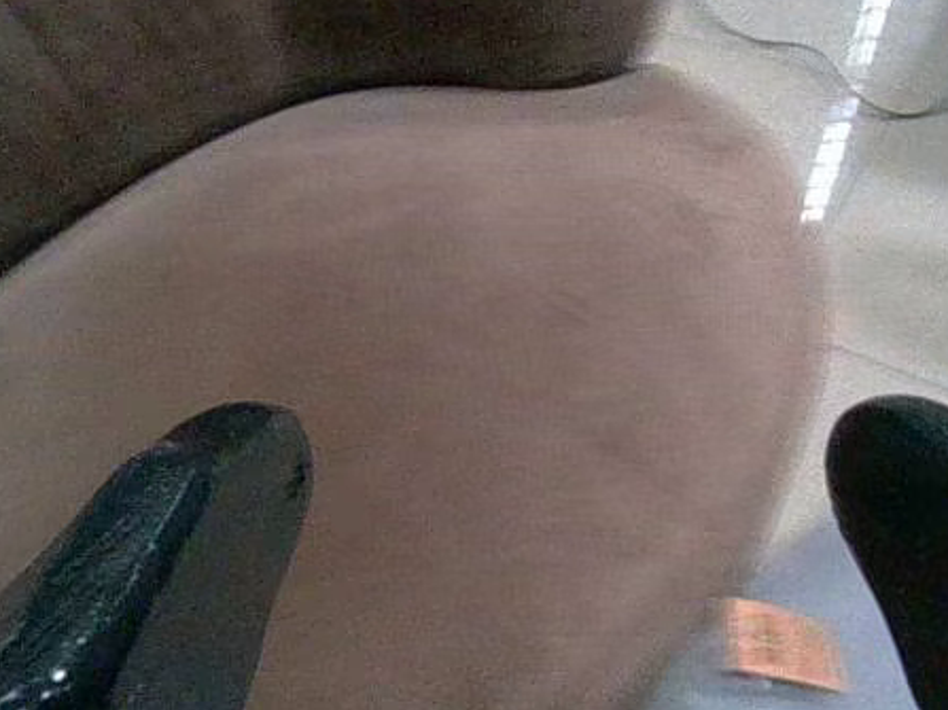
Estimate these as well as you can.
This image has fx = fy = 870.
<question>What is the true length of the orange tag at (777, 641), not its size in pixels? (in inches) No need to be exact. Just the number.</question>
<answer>2</answer>
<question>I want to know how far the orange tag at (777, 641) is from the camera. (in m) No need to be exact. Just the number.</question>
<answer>0.41</answer>
